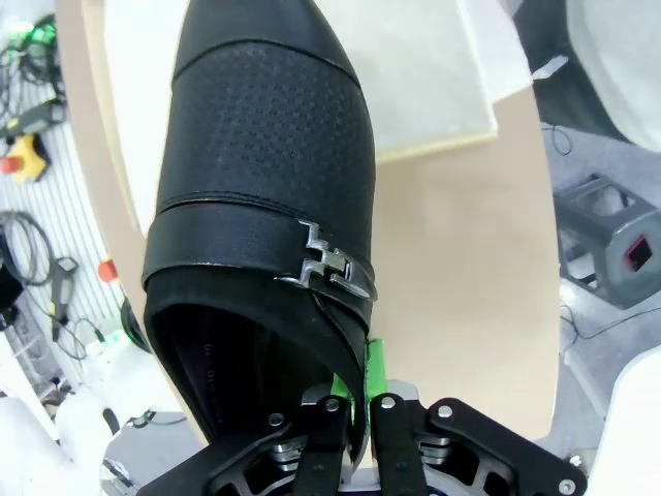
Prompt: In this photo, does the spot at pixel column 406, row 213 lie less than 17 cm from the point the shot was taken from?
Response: no

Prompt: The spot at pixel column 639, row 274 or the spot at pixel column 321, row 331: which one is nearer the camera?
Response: the spot at pixel column 321, row 331

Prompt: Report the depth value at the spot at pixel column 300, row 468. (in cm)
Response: 8.6 cm

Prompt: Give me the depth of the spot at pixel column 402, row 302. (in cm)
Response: 44.1 cm

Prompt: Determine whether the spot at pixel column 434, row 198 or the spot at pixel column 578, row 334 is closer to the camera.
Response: the spot at pixel column 434, row 198

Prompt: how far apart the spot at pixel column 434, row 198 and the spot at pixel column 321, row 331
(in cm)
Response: 31.4 cm

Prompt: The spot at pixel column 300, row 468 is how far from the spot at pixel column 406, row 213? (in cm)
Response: 34.9 cm

